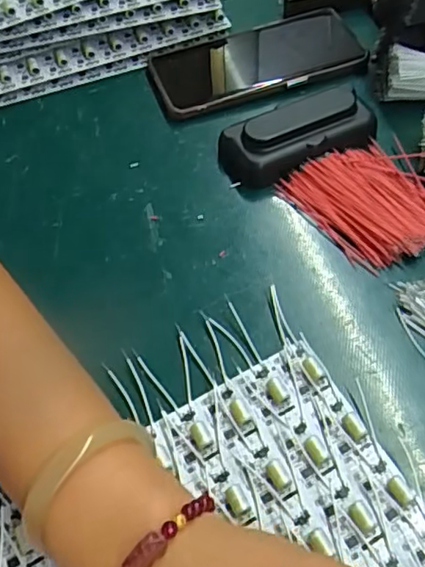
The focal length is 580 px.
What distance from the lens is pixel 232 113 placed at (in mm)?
431

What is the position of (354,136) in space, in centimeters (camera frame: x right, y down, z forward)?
(9.7, -10.1, 38.7)

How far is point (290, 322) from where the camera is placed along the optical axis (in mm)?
328

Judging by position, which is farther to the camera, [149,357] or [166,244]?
[166,244]

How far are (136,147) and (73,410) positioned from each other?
0.23 metres

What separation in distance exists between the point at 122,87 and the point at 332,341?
27.2 cm

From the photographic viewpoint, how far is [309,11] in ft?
1.56

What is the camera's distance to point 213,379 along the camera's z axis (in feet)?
1.02

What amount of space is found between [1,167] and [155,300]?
0.536 ft

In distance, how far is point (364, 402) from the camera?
302 mm

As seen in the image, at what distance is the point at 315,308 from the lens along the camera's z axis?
1.090 feet

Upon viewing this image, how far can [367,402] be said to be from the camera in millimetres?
302

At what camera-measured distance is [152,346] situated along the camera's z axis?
325 millimetres

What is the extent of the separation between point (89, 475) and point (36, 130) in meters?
0.29

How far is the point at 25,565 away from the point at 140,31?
1.246 ft

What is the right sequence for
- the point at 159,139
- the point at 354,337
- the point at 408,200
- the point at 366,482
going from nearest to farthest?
the point at 366,482
the point at 354,337
the point at 408,200
the point at 159,139

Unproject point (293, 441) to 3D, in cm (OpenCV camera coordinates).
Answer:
(4.1, 7.9, 29.2)

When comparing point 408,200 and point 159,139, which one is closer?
point 408,200

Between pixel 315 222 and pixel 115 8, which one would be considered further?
pixel 115 8

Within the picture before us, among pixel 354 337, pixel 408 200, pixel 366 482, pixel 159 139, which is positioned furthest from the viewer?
pixel 159 139

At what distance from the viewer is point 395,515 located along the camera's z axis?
27.0 centimetres

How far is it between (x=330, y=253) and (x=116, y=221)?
140mm

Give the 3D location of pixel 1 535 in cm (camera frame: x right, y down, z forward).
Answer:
(-9.8, 11.6, 27.9)
